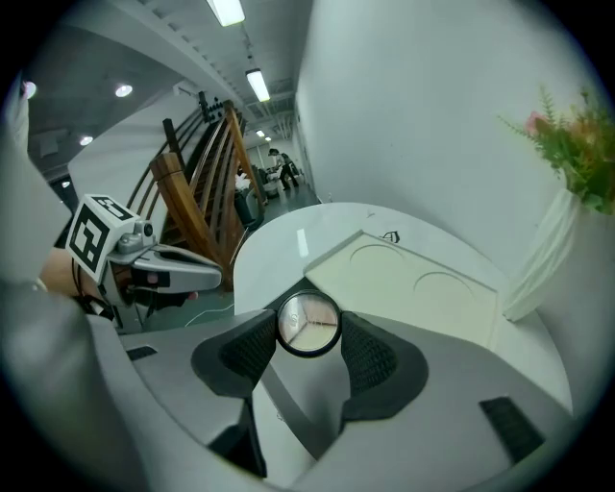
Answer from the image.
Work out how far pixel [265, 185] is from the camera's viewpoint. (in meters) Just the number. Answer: 3.53
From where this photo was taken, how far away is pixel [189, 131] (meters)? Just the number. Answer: 2.54
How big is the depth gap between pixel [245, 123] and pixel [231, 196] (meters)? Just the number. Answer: 1.06
